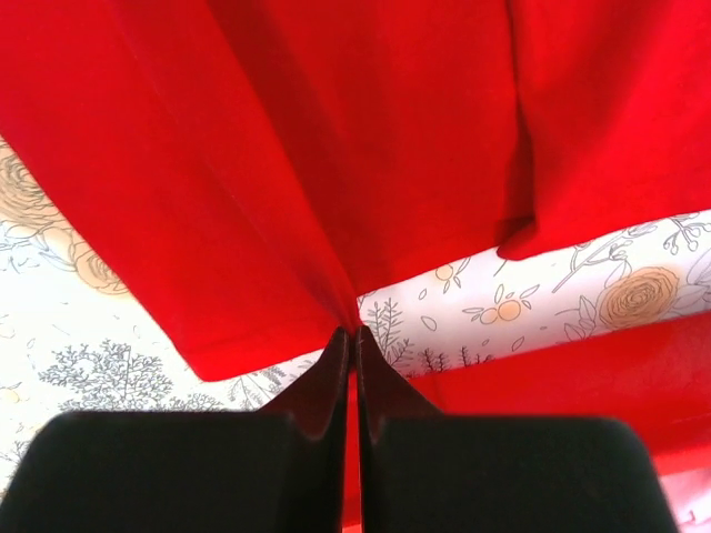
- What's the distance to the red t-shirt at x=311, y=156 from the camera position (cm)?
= 15.7
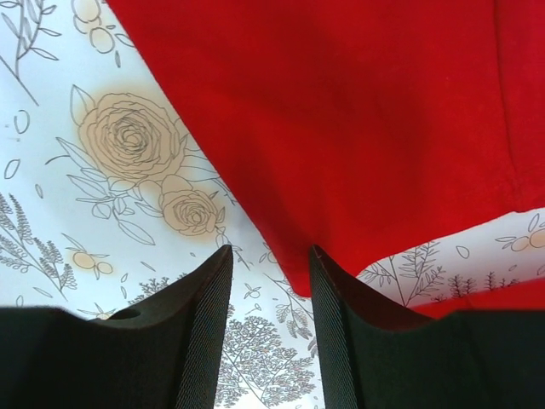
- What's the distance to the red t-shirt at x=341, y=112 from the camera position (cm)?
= 13.3
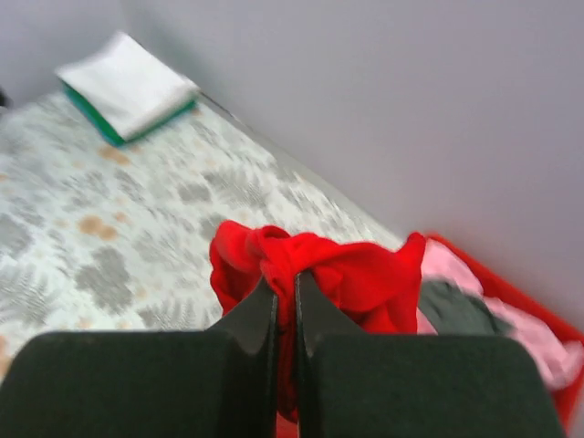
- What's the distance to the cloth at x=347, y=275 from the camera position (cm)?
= 13.4
